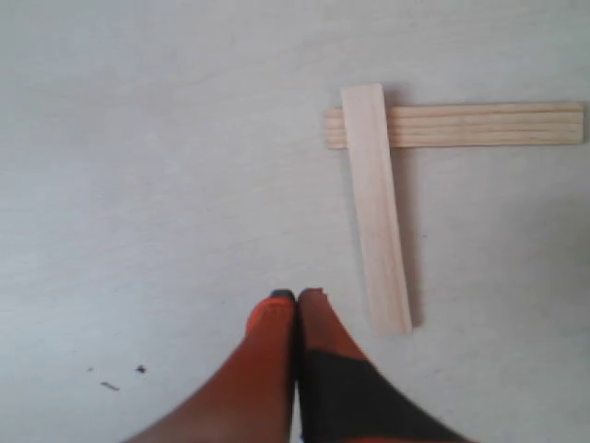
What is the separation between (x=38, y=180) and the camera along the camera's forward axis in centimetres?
21.7

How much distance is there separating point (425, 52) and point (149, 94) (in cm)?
12.8

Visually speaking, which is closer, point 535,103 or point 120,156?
point 535,103

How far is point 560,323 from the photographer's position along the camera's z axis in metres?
0.196

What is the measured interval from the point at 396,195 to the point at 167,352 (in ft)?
0.415

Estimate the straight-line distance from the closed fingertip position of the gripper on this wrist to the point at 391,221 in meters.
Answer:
0.090

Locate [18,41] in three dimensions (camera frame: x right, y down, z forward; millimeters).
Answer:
(-132, -77, 220)

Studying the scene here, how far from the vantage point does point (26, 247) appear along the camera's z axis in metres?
0.216

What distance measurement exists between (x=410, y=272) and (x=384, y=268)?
0.047ft

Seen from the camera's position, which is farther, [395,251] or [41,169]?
[41,169]

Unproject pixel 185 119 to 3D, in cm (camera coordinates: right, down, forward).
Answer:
(-5.0, -3.8, 21.2)

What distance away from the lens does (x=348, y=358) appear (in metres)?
0.083

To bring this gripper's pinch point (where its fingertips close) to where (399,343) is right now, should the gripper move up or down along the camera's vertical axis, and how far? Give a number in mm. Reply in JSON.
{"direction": "down", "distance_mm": 31}

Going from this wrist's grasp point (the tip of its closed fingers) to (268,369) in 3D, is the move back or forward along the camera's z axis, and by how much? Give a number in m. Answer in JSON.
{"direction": "back", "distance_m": 0.041}

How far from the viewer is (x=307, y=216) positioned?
0.206 metres

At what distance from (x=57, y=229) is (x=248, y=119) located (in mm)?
104

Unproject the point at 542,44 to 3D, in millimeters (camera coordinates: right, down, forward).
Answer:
(109, -68, 201)

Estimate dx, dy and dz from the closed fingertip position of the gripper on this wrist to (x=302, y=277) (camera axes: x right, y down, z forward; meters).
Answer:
(0.003, 0.003, 0.086)

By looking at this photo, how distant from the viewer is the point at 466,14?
8.04 inches

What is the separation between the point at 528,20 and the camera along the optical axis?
0.202 m

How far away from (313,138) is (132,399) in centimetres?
14.5

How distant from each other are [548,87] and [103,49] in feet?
0.663

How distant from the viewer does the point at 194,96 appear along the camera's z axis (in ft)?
0.697

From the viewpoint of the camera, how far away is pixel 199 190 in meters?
0.211
